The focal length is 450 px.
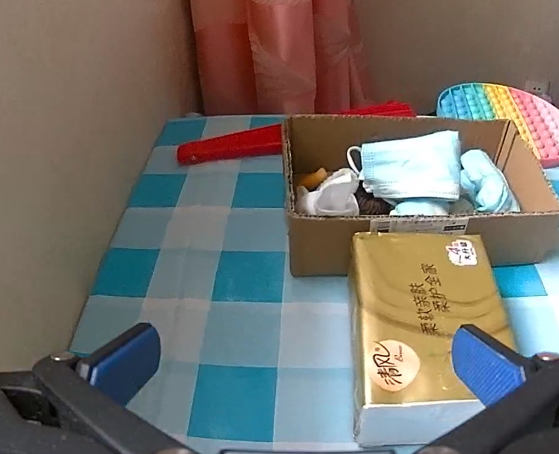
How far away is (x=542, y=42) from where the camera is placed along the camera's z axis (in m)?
1.049

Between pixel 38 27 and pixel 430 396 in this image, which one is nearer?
pixel 430 396

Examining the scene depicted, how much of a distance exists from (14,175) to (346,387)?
0.259 meters

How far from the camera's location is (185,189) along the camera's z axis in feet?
1.493

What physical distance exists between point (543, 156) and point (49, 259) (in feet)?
1.693

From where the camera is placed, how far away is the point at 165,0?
20.61 inches

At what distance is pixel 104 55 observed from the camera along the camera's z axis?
0.371 metres

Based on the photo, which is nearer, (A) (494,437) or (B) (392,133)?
(A) (494,437)

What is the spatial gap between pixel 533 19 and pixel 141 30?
3.552 feet

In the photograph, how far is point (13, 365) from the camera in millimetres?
244

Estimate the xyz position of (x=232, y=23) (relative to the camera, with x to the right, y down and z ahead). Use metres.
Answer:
(-0.072, -0.295, 0.607)

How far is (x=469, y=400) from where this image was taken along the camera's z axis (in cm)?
20.8

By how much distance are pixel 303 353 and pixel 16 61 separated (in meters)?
0.280

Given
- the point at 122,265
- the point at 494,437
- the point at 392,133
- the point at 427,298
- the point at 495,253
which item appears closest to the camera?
the point at 494,437

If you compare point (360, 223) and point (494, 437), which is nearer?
point (494, 437)

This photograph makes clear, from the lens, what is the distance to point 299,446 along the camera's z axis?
0.841 feet

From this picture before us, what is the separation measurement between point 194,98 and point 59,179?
419 mm

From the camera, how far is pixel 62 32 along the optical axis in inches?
11.60

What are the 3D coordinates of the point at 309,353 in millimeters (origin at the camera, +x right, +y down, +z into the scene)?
(21, 89, 308)

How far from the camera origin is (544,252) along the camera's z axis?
1.112 feet

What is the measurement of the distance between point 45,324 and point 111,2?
29.6 centimetres

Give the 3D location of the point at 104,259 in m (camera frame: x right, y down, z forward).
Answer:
(-0.159, 0.030, 0.385)

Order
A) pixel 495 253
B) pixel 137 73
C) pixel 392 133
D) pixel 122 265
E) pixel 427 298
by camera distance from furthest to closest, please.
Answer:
pixel 137 73, pixel 392 133, pixel 122 265, pixel 495 253, pixel 427 298
